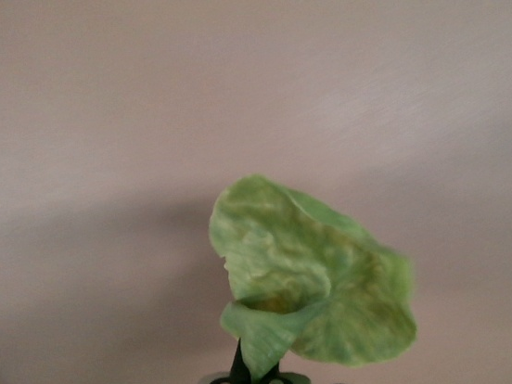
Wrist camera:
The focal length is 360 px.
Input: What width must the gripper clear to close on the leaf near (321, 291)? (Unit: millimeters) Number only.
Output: 77
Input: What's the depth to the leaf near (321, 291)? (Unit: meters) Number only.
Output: 0.154
